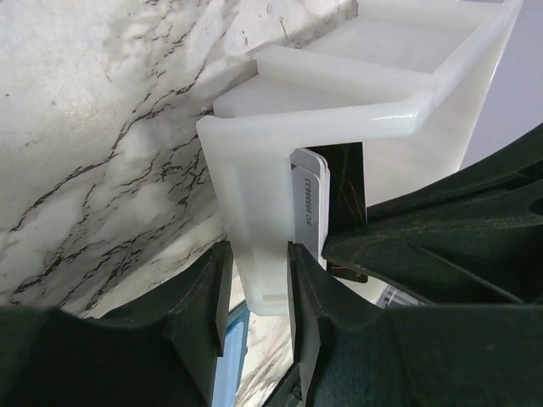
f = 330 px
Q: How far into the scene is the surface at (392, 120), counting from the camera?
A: 10.0 centimeters
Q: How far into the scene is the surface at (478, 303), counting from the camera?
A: 14.5 centimeters
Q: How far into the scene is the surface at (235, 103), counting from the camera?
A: 13.0 centimeters
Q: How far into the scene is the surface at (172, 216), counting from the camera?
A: 14.5 centimeters
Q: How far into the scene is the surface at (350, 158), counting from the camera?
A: 12.2 centimeters
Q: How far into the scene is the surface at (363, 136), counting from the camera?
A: 10.3 centimeters
